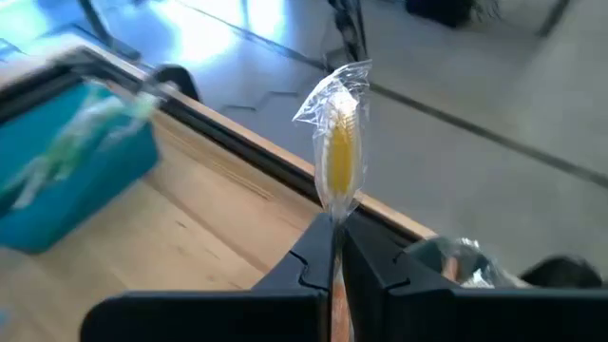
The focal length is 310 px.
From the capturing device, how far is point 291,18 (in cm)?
239.4

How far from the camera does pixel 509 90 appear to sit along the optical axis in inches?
73.33

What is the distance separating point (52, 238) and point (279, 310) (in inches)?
15.32

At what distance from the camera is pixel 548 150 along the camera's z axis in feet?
5.119

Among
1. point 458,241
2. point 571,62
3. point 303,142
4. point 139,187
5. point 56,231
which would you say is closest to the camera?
point 458,241

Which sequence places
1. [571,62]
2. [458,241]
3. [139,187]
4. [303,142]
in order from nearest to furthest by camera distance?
[458,241] → [139,187] → [303,142] → [571,62]

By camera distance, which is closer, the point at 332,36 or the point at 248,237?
the point at 248,237

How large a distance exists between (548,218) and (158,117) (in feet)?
5.052

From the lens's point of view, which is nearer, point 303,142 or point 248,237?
point 248,237

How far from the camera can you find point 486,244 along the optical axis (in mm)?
1232

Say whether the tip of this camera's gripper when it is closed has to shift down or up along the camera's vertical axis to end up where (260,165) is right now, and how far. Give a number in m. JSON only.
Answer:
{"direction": "up", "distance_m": 0.025}

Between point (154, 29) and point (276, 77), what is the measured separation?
113.6 cm

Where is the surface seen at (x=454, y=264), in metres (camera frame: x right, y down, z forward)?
(0.110, 0.071, 0.234)

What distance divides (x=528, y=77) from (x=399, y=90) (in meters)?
0.871

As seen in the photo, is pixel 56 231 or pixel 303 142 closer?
pixel 56 231

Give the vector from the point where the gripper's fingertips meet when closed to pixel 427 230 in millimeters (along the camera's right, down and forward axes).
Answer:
(114, 44, 216)

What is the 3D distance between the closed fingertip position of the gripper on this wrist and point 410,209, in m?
1.301

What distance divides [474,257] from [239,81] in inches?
73.09

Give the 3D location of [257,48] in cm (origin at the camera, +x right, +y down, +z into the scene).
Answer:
(-36.0, -84.3, 212.6)

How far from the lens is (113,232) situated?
13.07 inches

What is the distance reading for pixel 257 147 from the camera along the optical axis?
39.1cm

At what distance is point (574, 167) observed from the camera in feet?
4.891

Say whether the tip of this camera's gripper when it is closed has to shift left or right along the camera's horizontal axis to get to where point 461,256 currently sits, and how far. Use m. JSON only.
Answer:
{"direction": "right", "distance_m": 0.105}

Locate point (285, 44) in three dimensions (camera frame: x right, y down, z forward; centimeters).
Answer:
(-17.3, -89.0, 216.1)

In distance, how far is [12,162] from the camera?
1.131ft

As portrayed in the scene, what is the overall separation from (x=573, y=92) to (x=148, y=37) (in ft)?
9.329

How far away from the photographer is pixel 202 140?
41.9 centimetres
